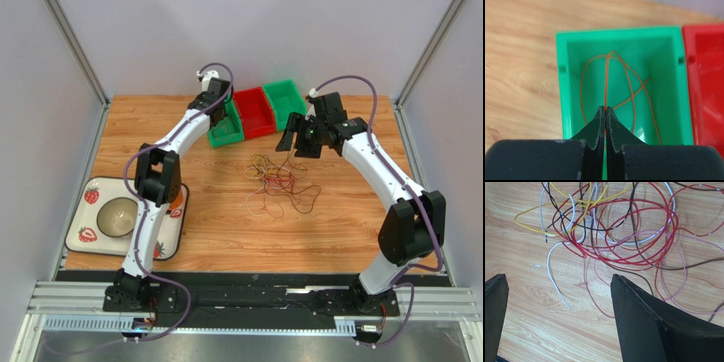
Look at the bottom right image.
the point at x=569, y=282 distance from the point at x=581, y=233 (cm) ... 7.6
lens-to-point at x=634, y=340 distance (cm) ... 10.7
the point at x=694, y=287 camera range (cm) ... 30.6
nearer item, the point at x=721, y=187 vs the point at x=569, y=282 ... point at x=721, y=187
